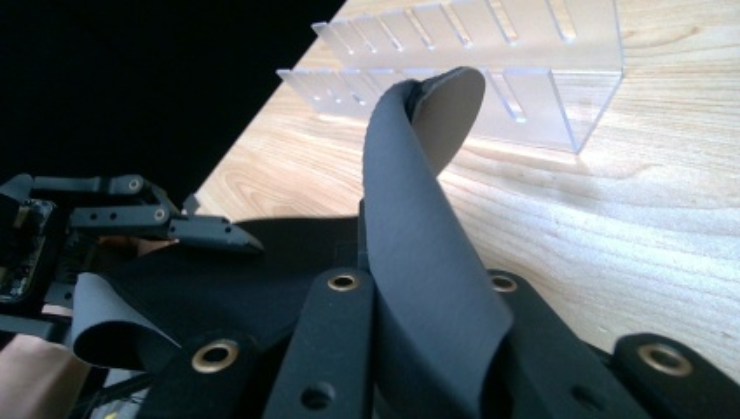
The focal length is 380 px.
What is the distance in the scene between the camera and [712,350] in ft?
0.482

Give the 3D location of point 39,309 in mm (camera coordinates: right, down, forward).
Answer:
(-156, 48, 178)

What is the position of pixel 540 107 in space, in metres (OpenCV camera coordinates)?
(0.091, -0.055, 0.202)

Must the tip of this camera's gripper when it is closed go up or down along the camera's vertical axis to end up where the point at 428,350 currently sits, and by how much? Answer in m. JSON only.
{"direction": "down", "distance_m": 0.018}

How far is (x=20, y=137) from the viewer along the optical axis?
65.1 cm

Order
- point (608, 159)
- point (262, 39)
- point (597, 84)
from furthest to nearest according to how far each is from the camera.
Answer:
point (262, 39) → point (597, 84) → point (608, 159)

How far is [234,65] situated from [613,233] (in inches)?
30.64

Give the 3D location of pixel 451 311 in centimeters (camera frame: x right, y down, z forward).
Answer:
(1.4, 1.8, 6.7)

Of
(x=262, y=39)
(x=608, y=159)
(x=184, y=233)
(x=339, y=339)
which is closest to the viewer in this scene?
(x=339, y=339)

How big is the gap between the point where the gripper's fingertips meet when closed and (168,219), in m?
0.125

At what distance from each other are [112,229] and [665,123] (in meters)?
0.292

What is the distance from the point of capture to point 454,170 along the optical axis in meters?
0.271

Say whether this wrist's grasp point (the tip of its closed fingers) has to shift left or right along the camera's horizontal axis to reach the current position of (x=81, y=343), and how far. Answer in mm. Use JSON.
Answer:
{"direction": "left", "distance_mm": 133}

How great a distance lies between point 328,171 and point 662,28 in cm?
26.9

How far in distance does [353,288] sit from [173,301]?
12.2 centimetres

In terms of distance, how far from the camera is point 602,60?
0.755 ft

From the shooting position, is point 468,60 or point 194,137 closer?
point 468,60

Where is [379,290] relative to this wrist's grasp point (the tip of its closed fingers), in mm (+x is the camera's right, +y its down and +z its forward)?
(-7, 10, -36)

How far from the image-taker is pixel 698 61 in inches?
8.22

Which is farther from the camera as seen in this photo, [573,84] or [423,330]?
[573,84]

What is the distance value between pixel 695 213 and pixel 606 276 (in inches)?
1.87

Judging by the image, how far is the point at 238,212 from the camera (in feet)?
1.421

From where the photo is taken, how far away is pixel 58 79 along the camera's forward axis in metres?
0.649

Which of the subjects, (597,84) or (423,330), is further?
(597,84)

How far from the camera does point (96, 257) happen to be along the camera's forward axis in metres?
0.201

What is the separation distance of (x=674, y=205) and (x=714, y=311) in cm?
5.2

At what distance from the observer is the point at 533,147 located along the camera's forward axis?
242 millimetres
